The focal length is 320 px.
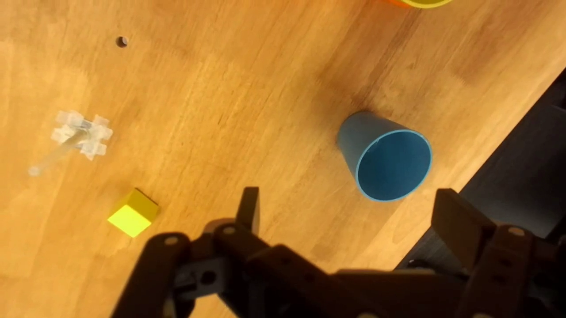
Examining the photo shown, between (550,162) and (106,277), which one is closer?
(106,277)

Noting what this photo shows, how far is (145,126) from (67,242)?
17.3 centimetres

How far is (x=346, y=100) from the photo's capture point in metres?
0.36

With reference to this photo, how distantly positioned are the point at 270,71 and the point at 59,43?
186 mm

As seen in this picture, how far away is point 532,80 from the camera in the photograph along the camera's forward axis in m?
0.39

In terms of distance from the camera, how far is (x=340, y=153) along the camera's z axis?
1.265 ft

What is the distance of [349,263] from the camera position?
0.48 m

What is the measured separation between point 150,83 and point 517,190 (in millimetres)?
1446

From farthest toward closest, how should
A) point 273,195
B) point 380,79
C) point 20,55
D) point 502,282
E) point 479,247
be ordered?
1. point 273,195
2. point 380,79
3. point 20,55
4. point 479,247
5. point 502,282

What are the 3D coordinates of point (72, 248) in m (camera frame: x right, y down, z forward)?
(-0.245, 0.102, 0.376)

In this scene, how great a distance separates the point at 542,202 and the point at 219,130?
152.1 centimetres

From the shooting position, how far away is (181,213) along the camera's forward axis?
38.2cm

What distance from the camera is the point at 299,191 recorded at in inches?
15.72

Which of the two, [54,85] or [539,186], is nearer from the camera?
[54,85]

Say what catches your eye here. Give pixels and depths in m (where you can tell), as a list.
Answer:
- yellow cup (428,5)
- blue cup (393,165): 0.354 m
- yellow cube (133,213): 0.338 m

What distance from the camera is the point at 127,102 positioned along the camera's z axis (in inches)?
12.32

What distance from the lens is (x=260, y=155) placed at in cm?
36.7

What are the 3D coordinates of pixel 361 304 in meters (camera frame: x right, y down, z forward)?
(0.017, 0.032, 0.073)
